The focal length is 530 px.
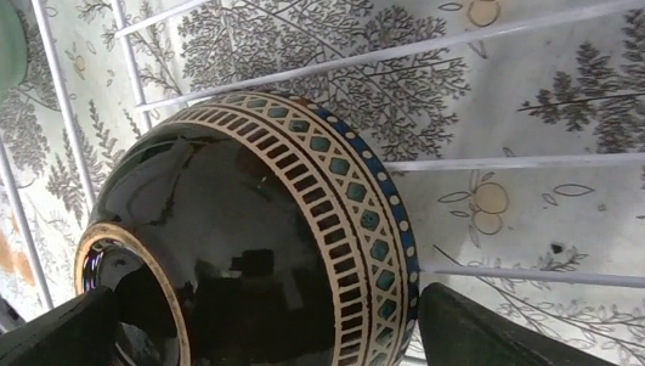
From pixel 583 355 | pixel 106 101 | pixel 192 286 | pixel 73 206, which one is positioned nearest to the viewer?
pixel 583 355

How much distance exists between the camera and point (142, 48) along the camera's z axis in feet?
0.765

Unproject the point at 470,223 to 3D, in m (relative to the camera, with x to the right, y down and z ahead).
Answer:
(0.046, 0.013, 0.168)

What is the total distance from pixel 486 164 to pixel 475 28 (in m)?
0.038

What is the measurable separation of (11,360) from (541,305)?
143 millimetres

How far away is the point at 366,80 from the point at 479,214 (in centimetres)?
5.5

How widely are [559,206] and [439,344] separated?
5.3cm

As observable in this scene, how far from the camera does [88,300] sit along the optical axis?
12.0 centimetres

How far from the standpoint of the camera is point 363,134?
0.181 m

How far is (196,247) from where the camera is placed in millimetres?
121

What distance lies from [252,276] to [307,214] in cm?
2.0

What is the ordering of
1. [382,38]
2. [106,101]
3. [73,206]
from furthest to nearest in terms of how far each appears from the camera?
1. [73,206]
2. [106,101]
3. [382,38]

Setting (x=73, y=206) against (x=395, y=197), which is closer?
(x=395, y=197)

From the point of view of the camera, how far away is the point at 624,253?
146mm

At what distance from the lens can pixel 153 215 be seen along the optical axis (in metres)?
0.127

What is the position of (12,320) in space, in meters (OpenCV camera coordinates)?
(-0.274, 0.121, 0.431)

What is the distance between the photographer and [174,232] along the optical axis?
0.123m

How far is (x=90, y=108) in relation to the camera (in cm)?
26.9

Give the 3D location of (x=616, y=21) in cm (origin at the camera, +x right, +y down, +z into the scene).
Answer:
(6.9, -3.8, 13.5)

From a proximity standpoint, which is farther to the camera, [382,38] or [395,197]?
[382,38]

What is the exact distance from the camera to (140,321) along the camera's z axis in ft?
0.426

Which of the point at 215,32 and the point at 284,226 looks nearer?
the point at 284,226

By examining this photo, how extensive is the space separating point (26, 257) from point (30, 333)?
318 mm
